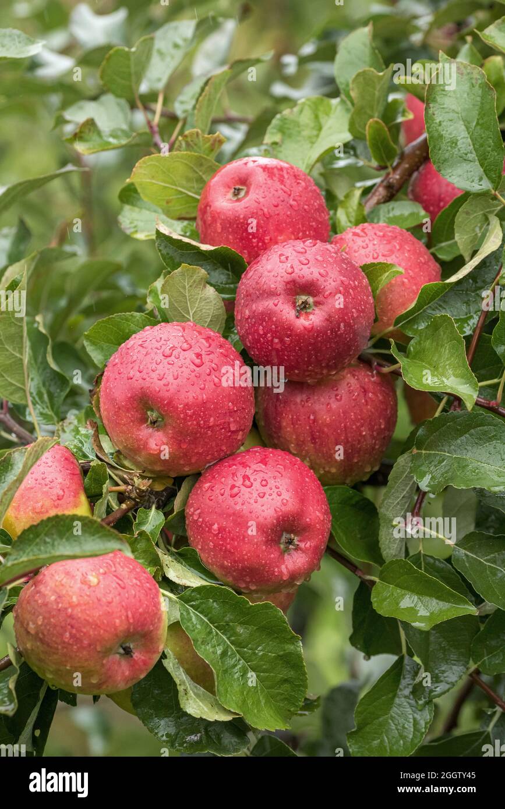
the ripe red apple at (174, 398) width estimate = 3 inches
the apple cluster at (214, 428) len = 11 inches
